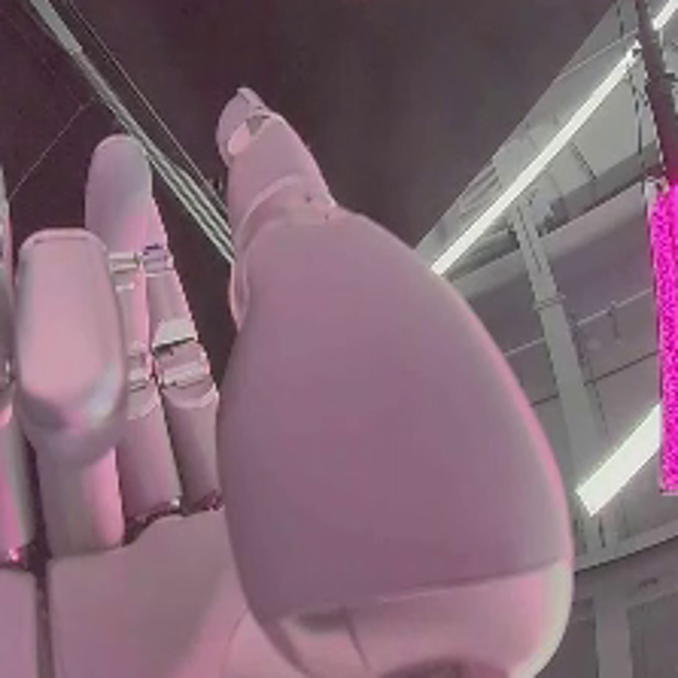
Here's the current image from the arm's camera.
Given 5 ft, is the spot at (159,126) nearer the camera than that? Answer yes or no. yes
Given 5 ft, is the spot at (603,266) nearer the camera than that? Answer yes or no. no
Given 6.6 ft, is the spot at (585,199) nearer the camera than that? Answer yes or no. no
